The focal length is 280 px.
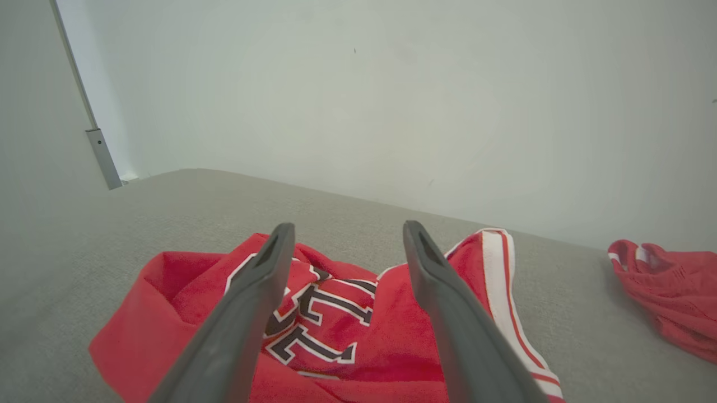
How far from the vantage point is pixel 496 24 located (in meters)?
0.43

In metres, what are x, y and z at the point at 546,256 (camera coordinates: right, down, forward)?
(0.235, 0.042, 0.338)

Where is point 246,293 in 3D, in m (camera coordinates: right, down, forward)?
(-0.032, 0.020, 0.076)

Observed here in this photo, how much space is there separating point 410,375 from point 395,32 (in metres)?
0.56

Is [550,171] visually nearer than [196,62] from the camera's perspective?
Yes

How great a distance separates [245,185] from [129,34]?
738 mm

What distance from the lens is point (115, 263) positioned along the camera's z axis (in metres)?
0.31

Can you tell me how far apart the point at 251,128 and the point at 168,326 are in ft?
2.23

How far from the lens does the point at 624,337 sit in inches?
8.93

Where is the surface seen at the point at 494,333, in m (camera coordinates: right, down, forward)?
(0.032, 0.027, 0.064)

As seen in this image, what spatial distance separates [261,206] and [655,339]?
0.48 metres

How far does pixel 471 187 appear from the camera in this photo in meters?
0.55

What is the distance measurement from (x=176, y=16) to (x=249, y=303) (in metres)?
0.94

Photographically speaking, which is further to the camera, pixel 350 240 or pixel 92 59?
pixel 92 59

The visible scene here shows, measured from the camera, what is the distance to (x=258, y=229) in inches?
14.36

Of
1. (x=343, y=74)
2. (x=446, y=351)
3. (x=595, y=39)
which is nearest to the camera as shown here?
(x=446, y=351)

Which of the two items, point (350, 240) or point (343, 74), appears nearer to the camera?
point (350, 240)

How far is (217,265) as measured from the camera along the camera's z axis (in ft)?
0.69

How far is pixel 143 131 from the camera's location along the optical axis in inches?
36.39

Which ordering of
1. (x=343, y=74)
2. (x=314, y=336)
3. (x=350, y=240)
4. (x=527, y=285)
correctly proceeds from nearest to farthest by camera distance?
1. (x=314, y=336)
2. (x=527, y=285)
3. (x=350, y=240)
4. (x=343, y=74)

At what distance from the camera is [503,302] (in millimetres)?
196

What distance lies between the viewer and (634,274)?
0.24 m

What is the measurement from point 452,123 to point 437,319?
1.703ft
